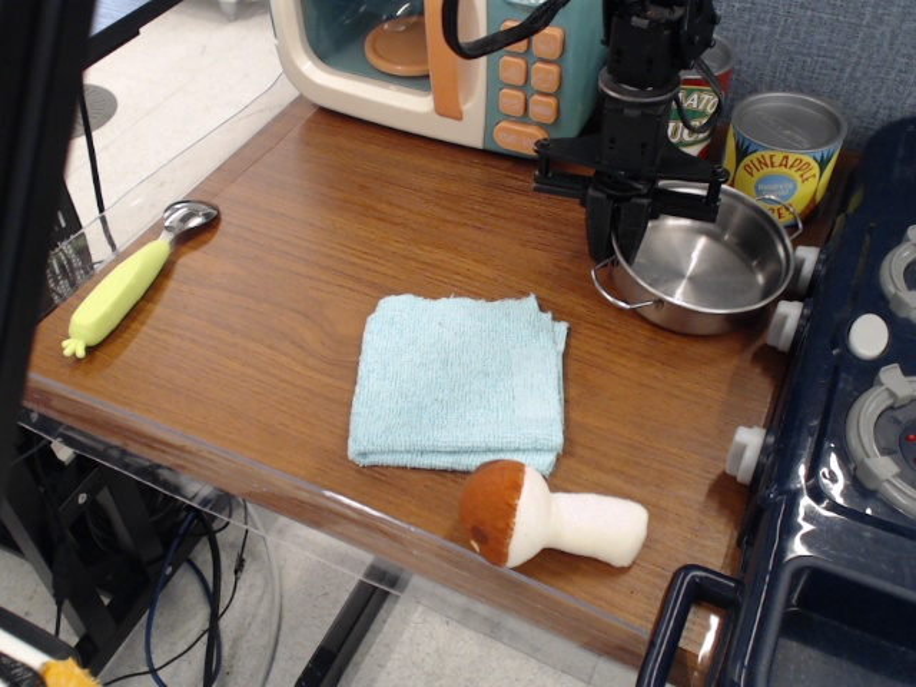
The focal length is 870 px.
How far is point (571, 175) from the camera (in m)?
0.482
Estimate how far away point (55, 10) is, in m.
0.150
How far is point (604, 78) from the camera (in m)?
0.430
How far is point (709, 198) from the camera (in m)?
0.457
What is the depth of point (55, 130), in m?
0.158
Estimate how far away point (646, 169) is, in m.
0.449
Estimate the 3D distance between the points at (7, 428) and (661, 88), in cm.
33.9
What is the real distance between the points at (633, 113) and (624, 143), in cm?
1.7
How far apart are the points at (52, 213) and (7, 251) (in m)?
0.011
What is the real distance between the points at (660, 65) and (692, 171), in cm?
6.5
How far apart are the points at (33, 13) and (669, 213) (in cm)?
37.2
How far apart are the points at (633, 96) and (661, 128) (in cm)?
3.2
